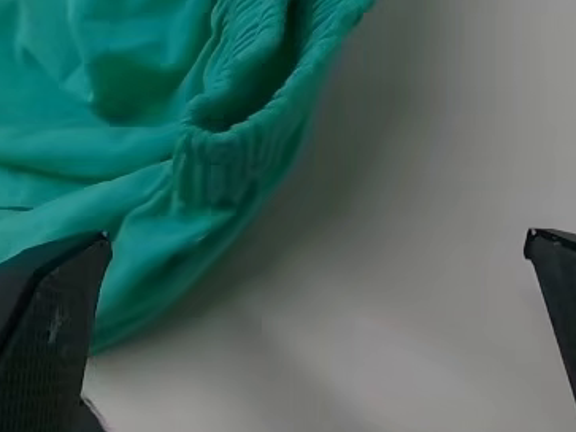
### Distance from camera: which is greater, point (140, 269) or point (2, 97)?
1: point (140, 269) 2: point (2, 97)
2

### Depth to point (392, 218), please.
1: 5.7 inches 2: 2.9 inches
1

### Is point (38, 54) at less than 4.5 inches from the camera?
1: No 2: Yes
1

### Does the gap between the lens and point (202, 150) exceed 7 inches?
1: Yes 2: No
2

